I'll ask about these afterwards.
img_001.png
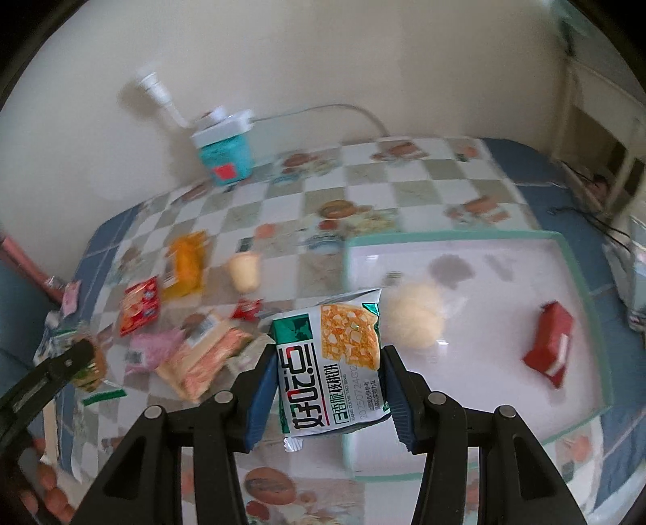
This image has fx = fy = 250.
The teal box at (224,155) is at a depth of 369 mm.
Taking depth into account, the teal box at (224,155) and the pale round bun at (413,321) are 402 mm apart.
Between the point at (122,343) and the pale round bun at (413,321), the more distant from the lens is the point at (122,343).
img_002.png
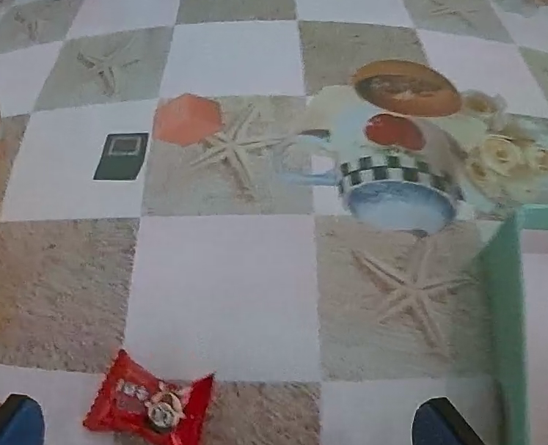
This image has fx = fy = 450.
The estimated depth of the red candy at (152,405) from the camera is 118 mm.
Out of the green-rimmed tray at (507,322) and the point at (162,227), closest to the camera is the green-rimmed tray at (507,322).
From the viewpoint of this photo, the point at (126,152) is 183 mm away.
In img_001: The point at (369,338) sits 108 mm from the camera.
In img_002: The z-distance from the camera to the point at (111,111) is 195 mm.
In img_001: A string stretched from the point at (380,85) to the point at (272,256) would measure 364 mm.
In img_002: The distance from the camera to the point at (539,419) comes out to 127 mm.
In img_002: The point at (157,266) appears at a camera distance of 157 mm.
